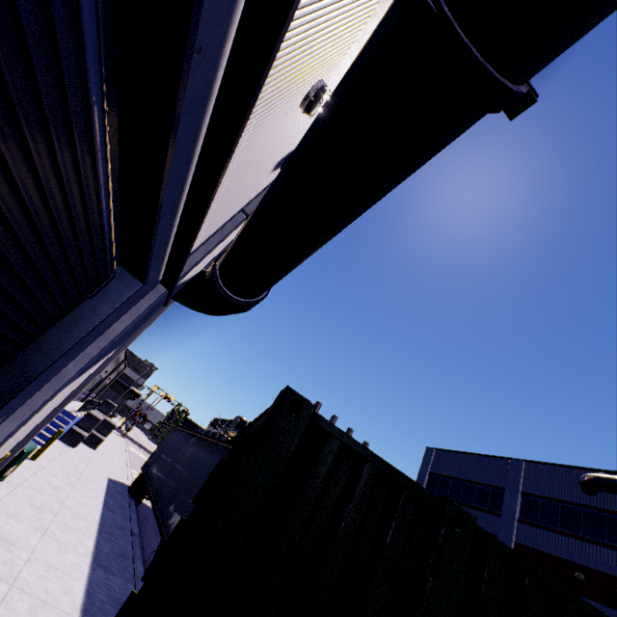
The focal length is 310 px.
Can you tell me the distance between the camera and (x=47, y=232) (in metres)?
2.42

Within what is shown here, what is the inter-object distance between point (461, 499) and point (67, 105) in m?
31.5

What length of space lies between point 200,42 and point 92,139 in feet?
3.18

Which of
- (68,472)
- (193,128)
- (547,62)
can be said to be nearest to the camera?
(547,62)

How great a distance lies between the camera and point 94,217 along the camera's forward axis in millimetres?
2811

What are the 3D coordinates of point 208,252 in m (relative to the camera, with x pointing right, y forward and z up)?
(-2.08, 6.43, 1.18)

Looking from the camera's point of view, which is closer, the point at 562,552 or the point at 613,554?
the point at 613,554

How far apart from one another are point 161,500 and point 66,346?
9.45 metres

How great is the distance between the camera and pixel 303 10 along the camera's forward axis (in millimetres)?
2389

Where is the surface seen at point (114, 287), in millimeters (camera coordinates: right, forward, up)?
(-2789, 4430, 298)

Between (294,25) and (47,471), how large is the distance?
14.9 m

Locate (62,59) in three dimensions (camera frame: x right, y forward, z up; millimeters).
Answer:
(-1195, 1496, 1209)

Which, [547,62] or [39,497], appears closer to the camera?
[547,62]

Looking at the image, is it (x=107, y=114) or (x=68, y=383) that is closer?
(x=107, y=114)

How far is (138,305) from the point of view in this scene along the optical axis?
18.0ft

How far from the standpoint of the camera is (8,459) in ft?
23.5

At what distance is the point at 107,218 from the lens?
3.04 meters

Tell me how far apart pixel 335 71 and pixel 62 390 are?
20.7 ft

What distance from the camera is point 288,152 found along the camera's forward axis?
6.41 metres

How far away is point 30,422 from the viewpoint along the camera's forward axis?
4562 millimetres

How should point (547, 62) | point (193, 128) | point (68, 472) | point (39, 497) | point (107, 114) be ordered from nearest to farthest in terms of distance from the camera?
1. point (547, 62)
2. point (107, 114)
3. point (193, 128)
4. point (39, 497)
5. point (68, 472)

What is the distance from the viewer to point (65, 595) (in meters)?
5.64

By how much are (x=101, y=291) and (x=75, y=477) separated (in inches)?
496
